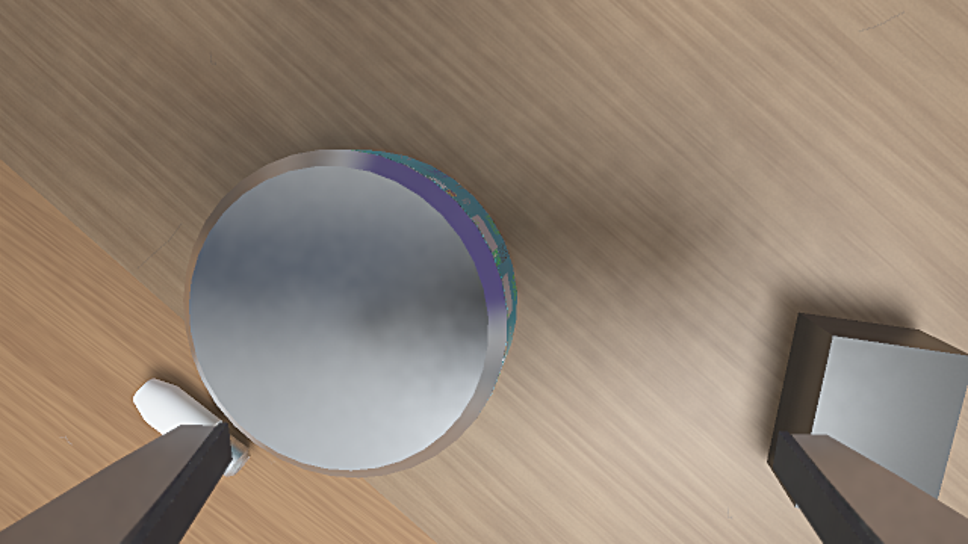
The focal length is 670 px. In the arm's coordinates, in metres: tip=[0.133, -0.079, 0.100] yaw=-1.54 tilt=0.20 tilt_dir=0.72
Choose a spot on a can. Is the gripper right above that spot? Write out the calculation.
Can: at (350, 310)
Spot straight below the gripper: (530, 344)
Gap right in the image ~ -0.042 m
Gap up in the image ~ 0.016 m
Image right, in the arm's axes = (cos(yaw), sin(yaw)) = (cos(-1.54), sin(-1.54)) = (0.031, -1.000)
Image up, in the arm's axes = (-sin(yaw), cos(yaw)) = (1.000, 0.031)
Move = gap right * image right + gap up * image up = -0.042 * (0.031, -1.000) + 0.016 * (1.000, 0.031) = (0.015, 0.042) m
New position = tip + move = (0.133, -0.079) + (0.015, 0.042) = (0.148, -0.037) m
Distance to move = sqrt(0.015**2 + 0.042**2) = 0.045 m
Lined up (within 0.02 m)? 0.045 >= 0.02, so no
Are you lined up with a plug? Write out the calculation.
Plug: at (182, 408)
Spot straight below the gripper: (530, 344)
Gap right in the image ~ -0.104 m
Gap up in the image ~ -0.023 m
Image right, in the arm's axes = (cos(yaw), sin(yaw)) = (cos(-1.54), sin(-1.54)) = (0.031, -1.000)
Image up, in the arm's axes = (-sin(yaw), cos(yaw)) = (1.000, 0.031)
Move = gap right * image right + gap up * image up = -0.104 * (0.031, -1.000) + (-0.023) * (1.000, 0.031) = (-0.026, 0.103) m
New position = tip + move = (0.133, -0.079) + (-0.026, 0.103) = (0.107, 0.024) m
Distance to move = sqrt((-0.026)**2 + 0.103**2) = 0.106 m
Lined up (within 0.02 m)? 0.106 >= 0.02, so no
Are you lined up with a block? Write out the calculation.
Block: at (874, 395)
Spot straight below the gripper: (530, 344)
Gap right in the image ~ 0.084 m
Gap up in the image ~ -0.001 m
Image right, in the arm's axes = (cos(yaw), sin(yaw)) = (cos(-1.54), sin(-1.54)) = (0.031, -1.000)
Image up, in the arm's axes = (-sin(yaw), cos(yaw)) = (1.000, 0.031)
Move = gap right * image right + gap up * image up = 0.084 * (0.031, -1.000) + (-0.001) * (1.000, 0.031) = (0.002, -0.084) m
New position = tip + move = (0.133, -0.079) + (0.002, -0.084) = (0.135, -0.163) m
Distance to move = sqrt(0.002**2 + (-0.084)**2) = 0.084 m
Lined up (within 0.02 m)? 0.084 >= 0.02, so no
